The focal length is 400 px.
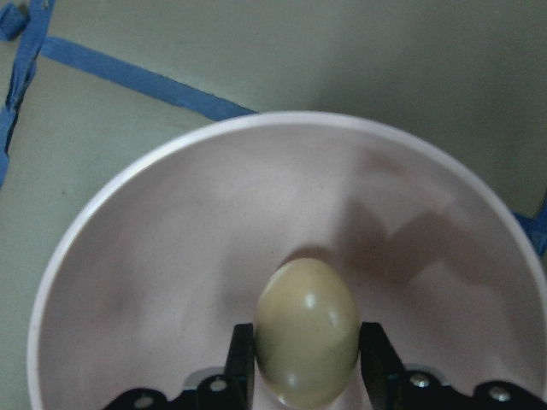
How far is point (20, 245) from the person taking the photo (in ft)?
0.577

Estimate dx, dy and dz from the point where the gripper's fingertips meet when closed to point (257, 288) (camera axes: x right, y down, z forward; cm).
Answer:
(-2.0, -2.1, 1.4)

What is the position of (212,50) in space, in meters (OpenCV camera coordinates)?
(-0.027, -0.064, 0.166)

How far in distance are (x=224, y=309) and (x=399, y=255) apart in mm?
79

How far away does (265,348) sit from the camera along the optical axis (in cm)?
14.8

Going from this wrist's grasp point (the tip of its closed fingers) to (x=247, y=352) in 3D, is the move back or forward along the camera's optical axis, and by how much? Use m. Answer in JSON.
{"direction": "back", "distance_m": 0.026}

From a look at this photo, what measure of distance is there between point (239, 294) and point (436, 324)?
0.082 metres

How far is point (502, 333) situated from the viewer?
12.9cm

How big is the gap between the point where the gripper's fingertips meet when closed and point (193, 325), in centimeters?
5.0

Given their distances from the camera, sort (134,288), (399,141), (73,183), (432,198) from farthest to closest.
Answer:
(73,183), (134,288), (432,198), (399,141)

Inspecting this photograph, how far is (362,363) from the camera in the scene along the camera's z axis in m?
0.152

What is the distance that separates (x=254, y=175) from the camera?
0.490 ft

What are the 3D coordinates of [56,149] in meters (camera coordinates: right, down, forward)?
(-0.095, -0.023, 0.170)

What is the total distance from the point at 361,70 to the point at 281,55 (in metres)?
0.035

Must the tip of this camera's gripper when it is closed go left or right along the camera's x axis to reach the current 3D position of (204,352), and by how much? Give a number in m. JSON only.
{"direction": "left", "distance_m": 0.044}

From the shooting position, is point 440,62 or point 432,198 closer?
point 432,198

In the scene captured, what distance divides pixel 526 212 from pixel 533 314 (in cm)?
7.6

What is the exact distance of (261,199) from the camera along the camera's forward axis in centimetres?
16.3

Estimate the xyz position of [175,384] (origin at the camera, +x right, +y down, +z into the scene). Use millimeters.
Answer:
(-43, 77, 168)

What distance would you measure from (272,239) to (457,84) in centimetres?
10.3

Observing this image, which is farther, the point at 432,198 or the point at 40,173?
the point at 40,173

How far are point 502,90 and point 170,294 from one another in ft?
0.543

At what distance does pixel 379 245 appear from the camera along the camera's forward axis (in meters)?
0.165

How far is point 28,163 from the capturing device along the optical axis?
0.171 metres

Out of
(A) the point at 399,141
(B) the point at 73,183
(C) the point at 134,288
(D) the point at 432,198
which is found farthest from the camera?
(B) the point at 73,183

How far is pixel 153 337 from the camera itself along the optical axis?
164 millimetres

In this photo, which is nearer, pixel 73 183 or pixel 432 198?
pixel 432 198
